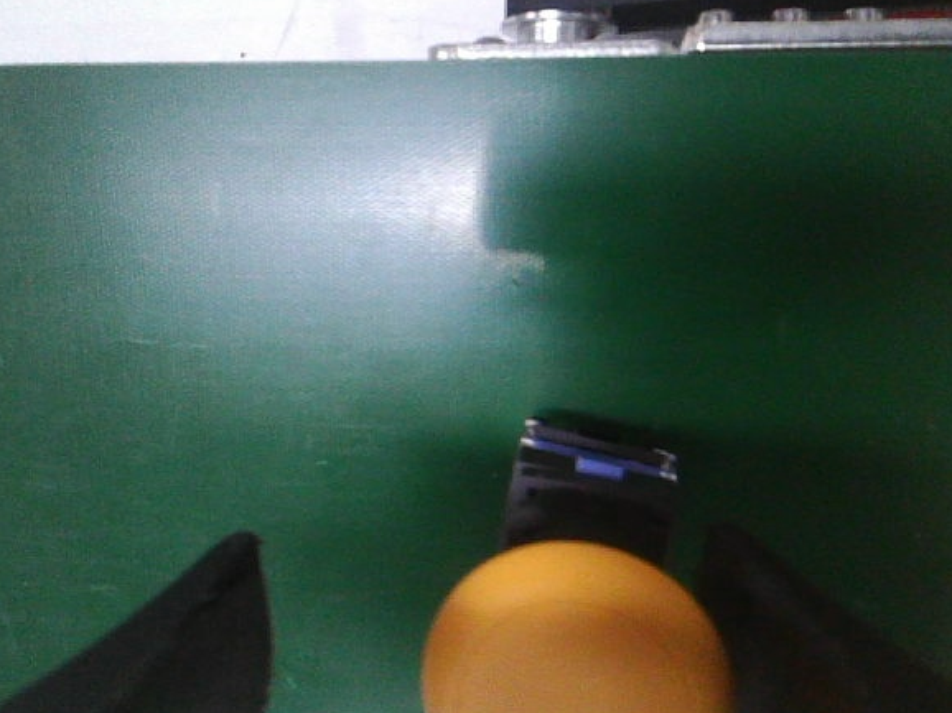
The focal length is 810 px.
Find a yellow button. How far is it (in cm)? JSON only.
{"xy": [575, 669], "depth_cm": 9.8}
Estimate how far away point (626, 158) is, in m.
0.163
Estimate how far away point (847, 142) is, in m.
0.158
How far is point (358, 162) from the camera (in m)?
0.169
